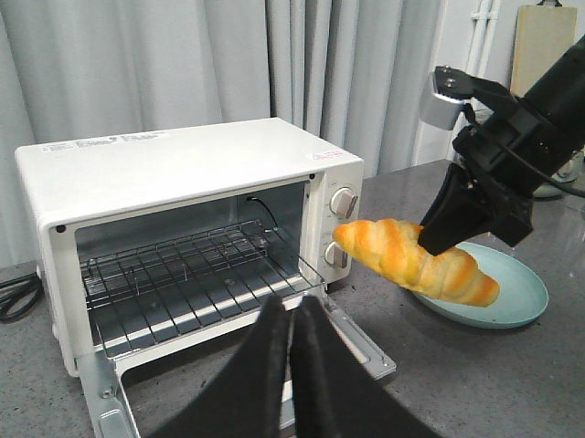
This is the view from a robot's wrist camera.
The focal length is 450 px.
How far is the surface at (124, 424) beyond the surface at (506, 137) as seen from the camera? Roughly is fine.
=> 2 inches
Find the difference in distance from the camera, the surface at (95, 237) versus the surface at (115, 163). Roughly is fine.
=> 5 inches
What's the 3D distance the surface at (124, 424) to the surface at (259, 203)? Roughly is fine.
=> 13 inches
